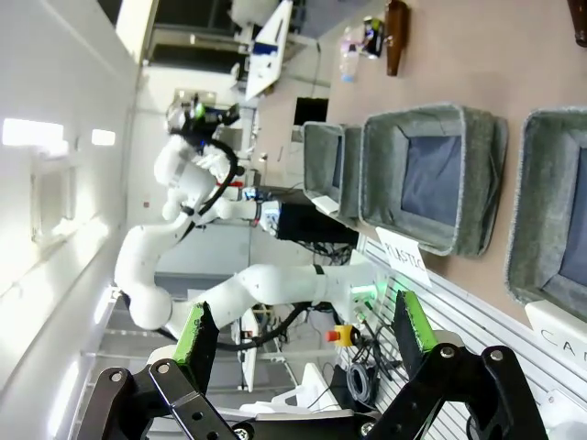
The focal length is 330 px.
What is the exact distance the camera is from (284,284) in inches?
36.09

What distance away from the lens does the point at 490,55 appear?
17.28 inches

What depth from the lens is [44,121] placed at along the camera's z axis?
2141 millimetres

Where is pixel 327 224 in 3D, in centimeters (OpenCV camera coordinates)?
(20.7, -1.5, 200.9)

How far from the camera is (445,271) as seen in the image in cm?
54.9

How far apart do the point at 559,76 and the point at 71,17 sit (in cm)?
353.8

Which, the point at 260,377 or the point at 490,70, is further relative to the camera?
the point at 260,377

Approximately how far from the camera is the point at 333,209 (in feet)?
2.778

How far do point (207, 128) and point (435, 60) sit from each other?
55.9 cm

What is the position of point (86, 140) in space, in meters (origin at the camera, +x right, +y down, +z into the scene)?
(-2.355, -0.979, 3.225)

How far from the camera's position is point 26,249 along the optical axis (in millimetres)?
1935

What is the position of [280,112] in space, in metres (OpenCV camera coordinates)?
(-0.090, -0.771, 2.171)

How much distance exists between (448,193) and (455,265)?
12.6 cm

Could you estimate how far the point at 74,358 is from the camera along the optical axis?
276.1cm

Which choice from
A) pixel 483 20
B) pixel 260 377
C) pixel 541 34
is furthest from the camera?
pixel 260 377

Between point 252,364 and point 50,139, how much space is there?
2.491 metres

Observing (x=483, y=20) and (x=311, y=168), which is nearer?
(x=483, y=20)

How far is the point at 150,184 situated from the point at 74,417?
13.438 ft

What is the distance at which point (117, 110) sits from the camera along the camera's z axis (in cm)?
432.5

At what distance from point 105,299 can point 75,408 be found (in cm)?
185.6

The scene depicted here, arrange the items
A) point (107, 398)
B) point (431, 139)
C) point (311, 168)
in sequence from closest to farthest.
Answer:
point (107, 398) → point (431, 139) → point (311, 168)

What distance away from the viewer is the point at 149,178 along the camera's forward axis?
17.961 feet

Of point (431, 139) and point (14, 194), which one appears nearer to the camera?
point (431, 139)
